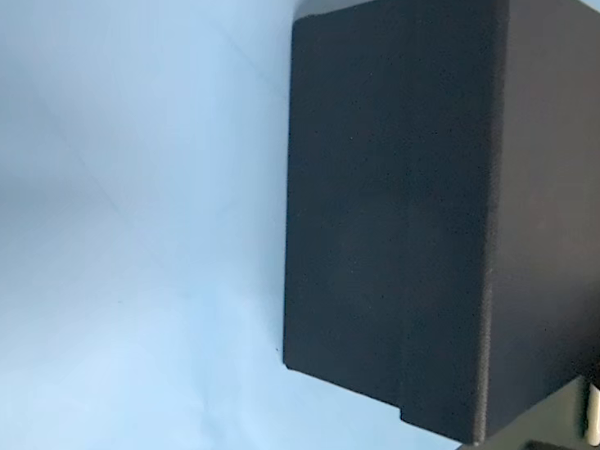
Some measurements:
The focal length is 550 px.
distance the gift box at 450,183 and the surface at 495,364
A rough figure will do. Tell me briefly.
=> That's roughly 50 millimetres.
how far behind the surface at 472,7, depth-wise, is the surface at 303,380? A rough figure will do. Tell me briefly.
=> 57 millimetres more distance.
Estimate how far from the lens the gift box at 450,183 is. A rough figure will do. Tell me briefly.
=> About 172 millimetres from the camera.
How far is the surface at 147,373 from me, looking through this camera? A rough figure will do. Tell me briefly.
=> The surface at 147,373 sits about 165 millimetres away.
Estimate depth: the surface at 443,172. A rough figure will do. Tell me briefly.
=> It's about 174 millimetres away.
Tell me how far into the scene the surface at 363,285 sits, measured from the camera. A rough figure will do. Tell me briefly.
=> Approximately 189 millimetres.
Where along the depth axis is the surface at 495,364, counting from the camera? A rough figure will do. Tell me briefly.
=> About 172 millimetres.
